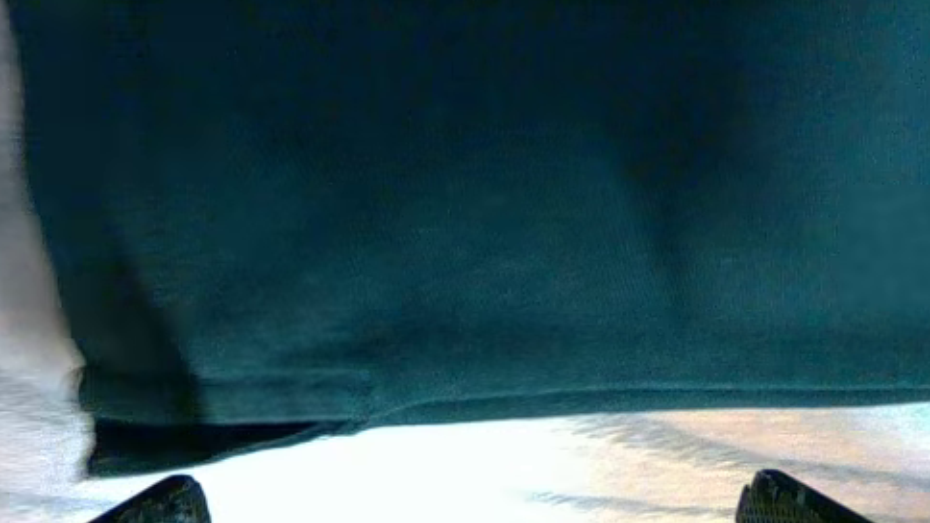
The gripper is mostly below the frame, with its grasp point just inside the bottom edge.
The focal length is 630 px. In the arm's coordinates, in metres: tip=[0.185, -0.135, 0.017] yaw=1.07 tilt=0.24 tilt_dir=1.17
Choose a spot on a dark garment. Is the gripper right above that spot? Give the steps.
Dark garment: at (460, 179)
Spot straight below the gripper: (439, 407)
Offset right in the picture ≈ 0.004 m
Offset up in the picture ≈ 0.042 m
Picture right, in the arm's axes = (cos(yaw), sin(yaw)) = (cos(1.07), sin(1.07)) = (0.480, 0.877)
Picture up, in the arm's axes = (-sin(yaw), cos(yaw)) = (-0.877, 0.480)
Move = offset right × picture right + offset up × picture up = 0.004 × (0.480, 0.877) + 0.042 × (-0.877, 0.480) = (-0.035, 0.024) m
Goal = tip + move = (0.185, -0.135) + (-0.035, 0.024) = (0.150, -0.111) m
Length of the move = √((-0.035)² + 0.024²) = 0.042 m
Lined up (within 0.02 m)? 0.042 ≥ 0.02, so no
